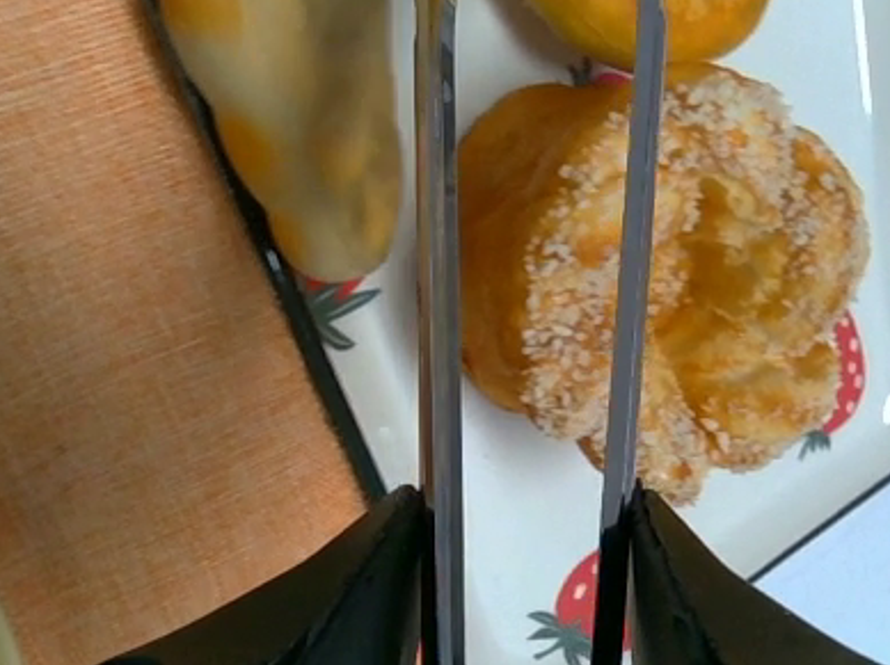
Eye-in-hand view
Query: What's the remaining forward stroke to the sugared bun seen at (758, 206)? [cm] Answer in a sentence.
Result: To be level with the sugared bun seen at (758, 206), the gripper must still advance 10.2 cm.
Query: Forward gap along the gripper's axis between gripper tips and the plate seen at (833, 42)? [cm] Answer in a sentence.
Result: Projected onto the approach axis, the distance from the fingertips to the plate seen at (833, 42) comes to 23.8 cm.
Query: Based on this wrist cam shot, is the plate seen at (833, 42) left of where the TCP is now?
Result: No.
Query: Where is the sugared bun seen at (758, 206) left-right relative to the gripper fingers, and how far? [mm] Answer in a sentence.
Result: Seen from the wrist camera, the sugared bun seen at (758, 206) is offset from the fingertips by 55 mm to the right.
